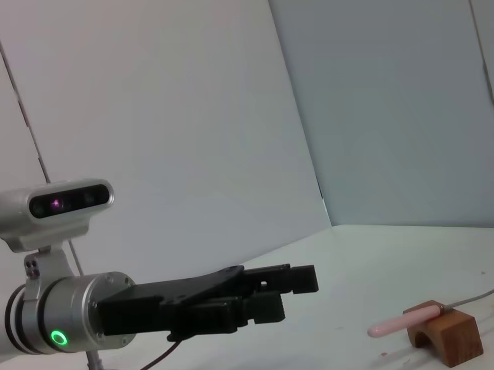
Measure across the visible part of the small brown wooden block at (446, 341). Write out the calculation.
True size ≈ 3.5 cm
Edge pixels: (437, 317), (456, 364)
Size in pixels = √((456 - 437)² + (364 - 317)²) = 51 px
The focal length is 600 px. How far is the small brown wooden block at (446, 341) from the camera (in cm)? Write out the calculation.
Distance from the camera = focal length × true size / size in pixels = 600 × 3.5 / 51 = 41.2 cm
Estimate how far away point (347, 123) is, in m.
0.913
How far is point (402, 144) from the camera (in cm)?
83.7
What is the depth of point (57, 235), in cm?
43.8
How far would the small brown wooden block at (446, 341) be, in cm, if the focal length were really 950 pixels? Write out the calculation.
Distance from the camera = focal length × true size / size in pixels = 950 × 3.5 / 51 = 65.2 cm
